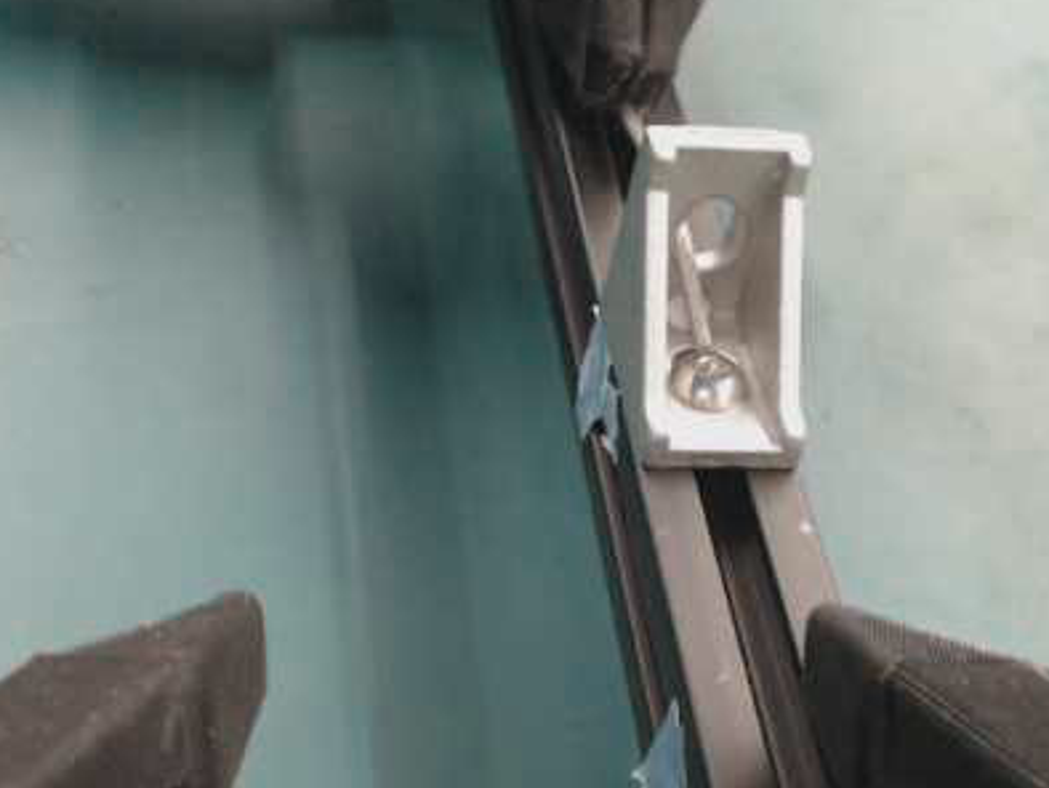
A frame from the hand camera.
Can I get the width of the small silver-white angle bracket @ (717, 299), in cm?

2.4

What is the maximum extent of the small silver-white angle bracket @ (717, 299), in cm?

3.8

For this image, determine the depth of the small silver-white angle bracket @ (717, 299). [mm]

203

